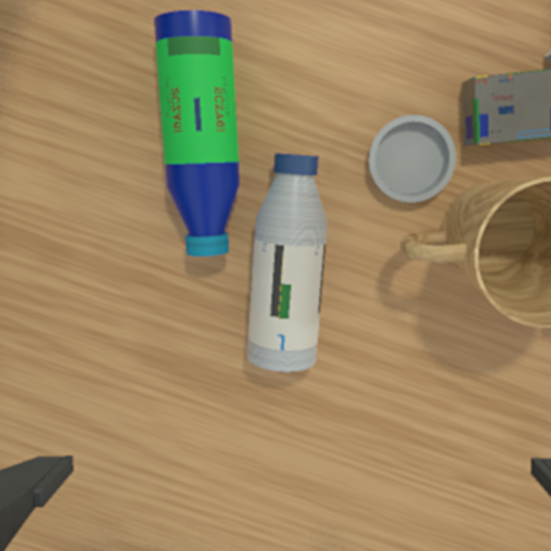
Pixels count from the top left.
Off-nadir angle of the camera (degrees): 13
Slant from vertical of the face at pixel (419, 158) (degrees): 90
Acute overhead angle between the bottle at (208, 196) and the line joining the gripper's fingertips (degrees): 88
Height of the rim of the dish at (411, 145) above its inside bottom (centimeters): 1.2
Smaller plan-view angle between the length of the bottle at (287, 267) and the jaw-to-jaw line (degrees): 86
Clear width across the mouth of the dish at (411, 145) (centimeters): 5.1
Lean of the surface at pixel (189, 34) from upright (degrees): 85
